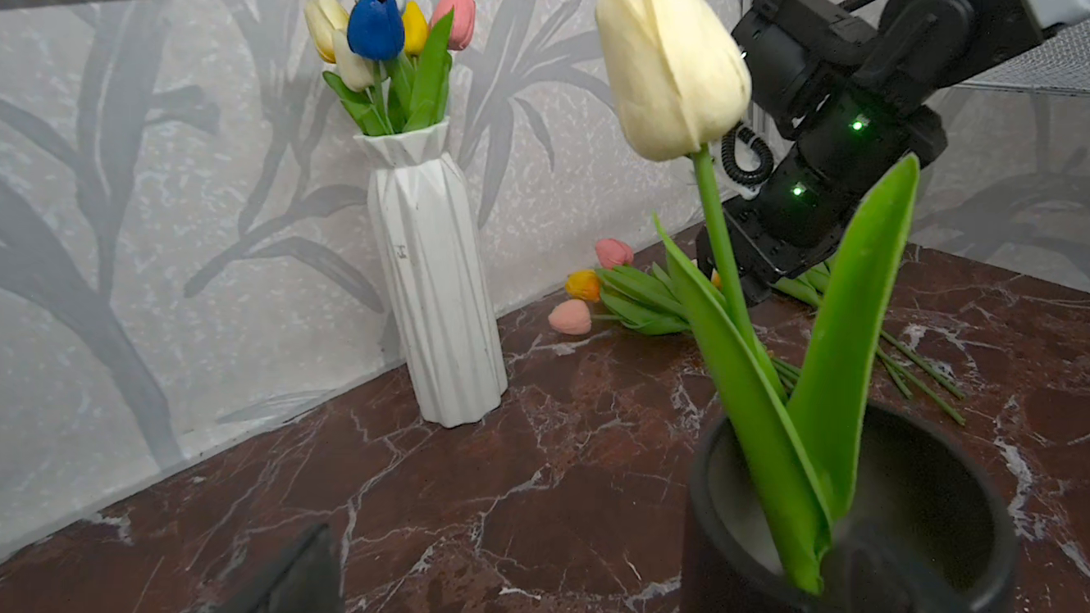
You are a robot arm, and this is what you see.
farther target (the white ribbed ceramic vase, the pink tulip at pixel (613, 252))	The pink tulip
distance the white ribbed ceramic vase at pixel (422, 218) to the pink tulip at pixel (613, 252)	0.264 m
object width the white ribbed ceramic vase	0.075 m
